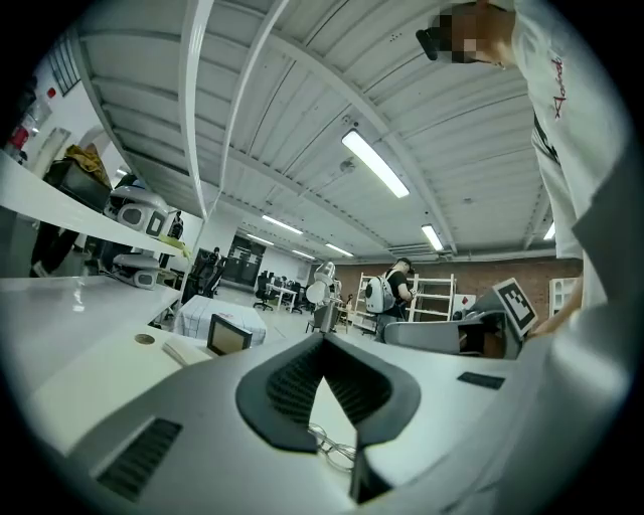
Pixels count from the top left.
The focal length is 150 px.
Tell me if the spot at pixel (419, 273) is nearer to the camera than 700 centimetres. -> Yes
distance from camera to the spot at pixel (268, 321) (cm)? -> 322.6 centimetres
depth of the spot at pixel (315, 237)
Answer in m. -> 4.813 metres
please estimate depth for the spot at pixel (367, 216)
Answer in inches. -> 134.4 inches
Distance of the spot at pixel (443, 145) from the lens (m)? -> 1.306 metres
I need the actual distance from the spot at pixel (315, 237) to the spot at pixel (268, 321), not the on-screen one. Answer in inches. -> 110.6 inches
